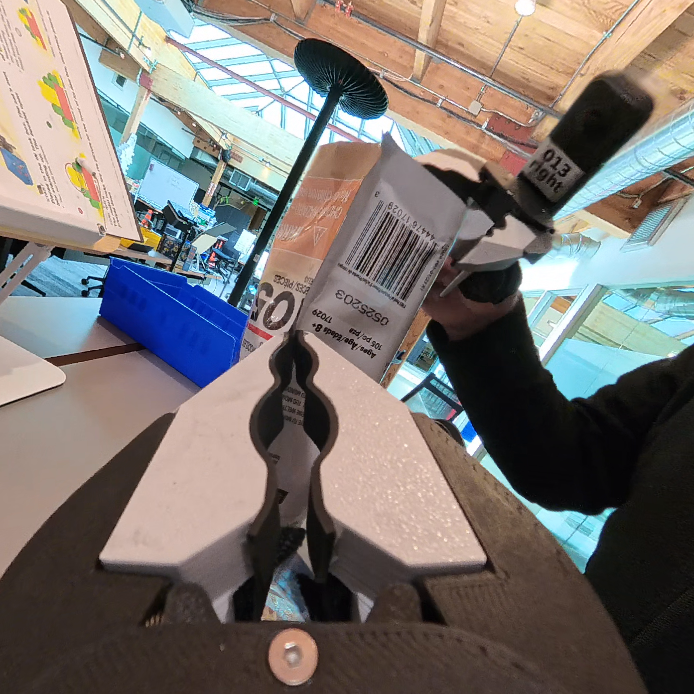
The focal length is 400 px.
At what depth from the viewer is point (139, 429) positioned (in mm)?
420

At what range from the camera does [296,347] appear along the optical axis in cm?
12.4

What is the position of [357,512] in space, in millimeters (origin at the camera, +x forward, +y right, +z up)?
(70, 1, -30)

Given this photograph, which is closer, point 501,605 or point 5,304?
point 501,605

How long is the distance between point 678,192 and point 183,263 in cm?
417.9

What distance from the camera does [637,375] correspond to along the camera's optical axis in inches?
19.61

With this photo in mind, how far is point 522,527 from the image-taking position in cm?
7.1

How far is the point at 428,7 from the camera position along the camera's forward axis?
315.4cm

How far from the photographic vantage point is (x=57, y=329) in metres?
0.529

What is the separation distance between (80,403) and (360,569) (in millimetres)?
448

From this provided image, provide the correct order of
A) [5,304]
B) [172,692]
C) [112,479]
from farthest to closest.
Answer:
[5,304] → [112,479] → [172,692]

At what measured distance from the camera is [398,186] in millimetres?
148

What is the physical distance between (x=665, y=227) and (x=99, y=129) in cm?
444.4

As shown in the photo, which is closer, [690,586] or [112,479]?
[112,479]

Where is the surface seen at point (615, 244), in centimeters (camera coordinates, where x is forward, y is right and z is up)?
(447.9, 259.7, 97.0)

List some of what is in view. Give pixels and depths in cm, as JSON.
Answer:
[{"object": "black pole lamp", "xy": [315, 133], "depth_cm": 164.8}, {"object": "silver printed bag", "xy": [382, 252], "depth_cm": 15.0}, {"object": "blue bin", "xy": [170, 314], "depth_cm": 61.4}]

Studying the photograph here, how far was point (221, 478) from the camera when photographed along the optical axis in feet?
0.241

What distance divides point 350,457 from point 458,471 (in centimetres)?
2.1
